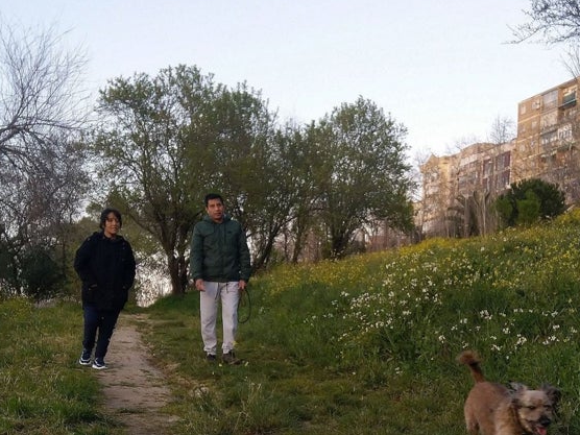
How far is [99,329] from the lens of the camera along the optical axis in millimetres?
8653

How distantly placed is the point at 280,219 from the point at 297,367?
26.4m

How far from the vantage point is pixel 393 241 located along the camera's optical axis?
50172mm

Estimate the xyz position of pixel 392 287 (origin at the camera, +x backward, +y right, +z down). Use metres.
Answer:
(-9.95, 1.49, 1.01)

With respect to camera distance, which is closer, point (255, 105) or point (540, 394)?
point (540, 394)

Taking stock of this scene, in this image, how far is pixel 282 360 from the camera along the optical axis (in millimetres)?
9141

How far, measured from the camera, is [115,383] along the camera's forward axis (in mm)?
7748

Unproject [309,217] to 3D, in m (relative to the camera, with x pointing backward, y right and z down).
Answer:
(-35.72, 1.03, 0.06)

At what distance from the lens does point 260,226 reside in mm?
34565

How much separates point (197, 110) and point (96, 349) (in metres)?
24.1

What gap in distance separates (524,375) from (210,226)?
440cm

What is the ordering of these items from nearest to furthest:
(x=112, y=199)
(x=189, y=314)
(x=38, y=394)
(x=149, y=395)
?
1. (x=38, y=394)
2. (x=149, y=395)
3. (x=189, y=314)
4. (x=112, y=199)

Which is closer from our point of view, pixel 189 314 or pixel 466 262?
pixel 466 262

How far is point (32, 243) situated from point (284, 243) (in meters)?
13.1

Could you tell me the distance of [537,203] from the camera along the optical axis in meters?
24.4

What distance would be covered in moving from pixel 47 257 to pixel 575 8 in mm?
25722

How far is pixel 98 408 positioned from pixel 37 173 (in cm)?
1664

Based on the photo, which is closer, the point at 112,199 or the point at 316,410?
the point at 316,410

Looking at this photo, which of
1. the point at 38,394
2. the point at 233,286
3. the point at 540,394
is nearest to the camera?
the point at 540,394

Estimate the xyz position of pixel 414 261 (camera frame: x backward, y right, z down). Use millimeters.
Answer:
(-11920, 2162, 762)

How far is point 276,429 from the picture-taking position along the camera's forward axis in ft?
19.2

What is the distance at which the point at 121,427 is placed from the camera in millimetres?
5808

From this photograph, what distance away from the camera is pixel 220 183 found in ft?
101
